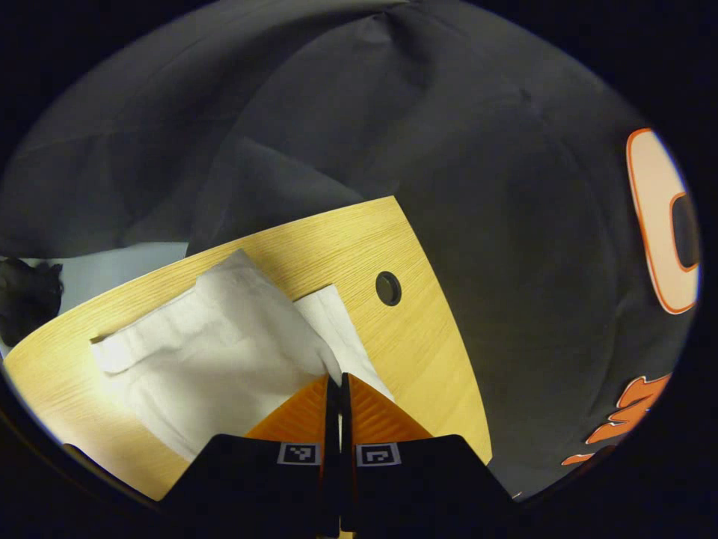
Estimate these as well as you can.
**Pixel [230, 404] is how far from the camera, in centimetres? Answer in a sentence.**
The estimated depth of pixel [230, 404] from the camera is 14.3 centimetres.

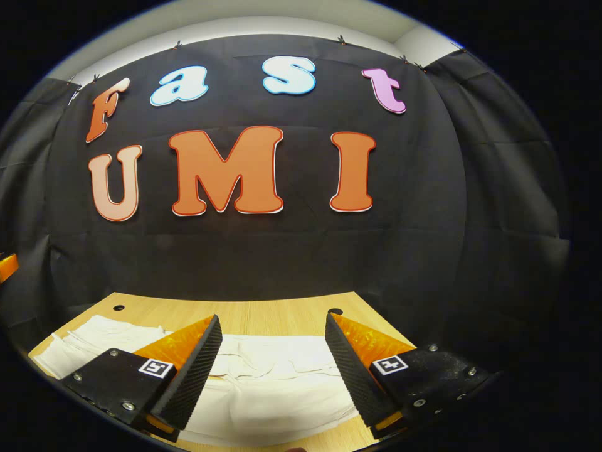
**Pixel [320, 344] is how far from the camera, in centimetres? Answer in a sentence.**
The estimated depth of pixel [320, 344] from the camera is 45.6 centimetres.

